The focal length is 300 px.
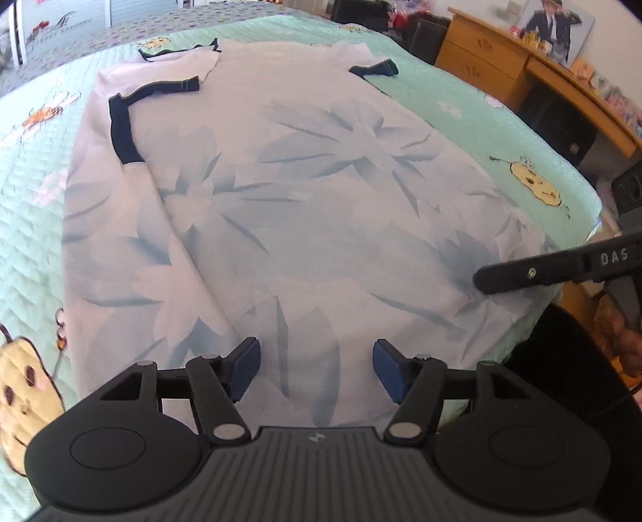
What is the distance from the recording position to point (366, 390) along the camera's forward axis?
156 mm

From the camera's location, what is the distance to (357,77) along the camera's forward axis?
0.44 m

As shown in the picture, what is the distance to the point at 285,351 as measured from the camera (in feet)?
0.53

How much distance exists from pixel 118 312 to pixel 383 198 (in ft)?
0.73

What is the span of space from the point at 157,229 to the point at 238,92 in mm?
250

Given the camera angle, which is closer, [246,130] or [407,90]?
[246,130]

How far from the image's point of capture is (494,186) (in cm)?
29.7

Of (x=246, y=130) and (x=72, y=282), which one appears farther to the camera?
(x=246, y=130)

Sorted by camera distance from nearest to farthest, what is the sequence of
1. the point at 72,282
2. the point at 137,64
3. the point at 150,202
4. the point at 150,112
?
1. the point at 72,282
2. the point at 150,202
3. the point at 150,112
4. the point at 137,64

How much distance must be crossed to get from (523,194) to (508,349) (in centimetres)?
24.0

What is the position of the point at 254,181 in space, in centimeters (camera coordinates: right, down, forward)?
(-5.1, -7.6, 23.7)

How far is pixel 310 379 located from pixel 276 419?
0.093 feet

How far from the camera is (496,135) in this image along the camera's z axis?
1.370 ft

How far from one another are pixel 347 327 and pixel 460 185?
22.2 cm

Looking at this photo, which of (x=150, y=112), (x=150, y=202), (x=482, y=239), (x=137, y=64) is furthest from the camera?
(x=137, y=64)

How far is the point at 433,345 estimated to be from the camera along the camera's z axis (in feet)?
0.58

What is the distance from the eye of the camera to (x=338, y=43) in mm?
532

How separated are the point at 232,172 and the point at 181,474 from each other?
236 millimetres

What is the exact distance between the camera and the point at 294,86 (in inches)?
14.39

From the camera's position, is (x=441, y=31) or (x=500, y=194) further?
(x=441, y=31)

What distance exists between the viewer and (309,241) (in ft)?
0.69

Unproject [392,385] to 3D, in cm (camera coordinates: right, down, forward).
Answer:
(3.1, 4.5, 11.1)

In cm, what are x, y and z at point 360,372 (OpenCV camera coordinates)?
(2.5, 5.6, 16.1)
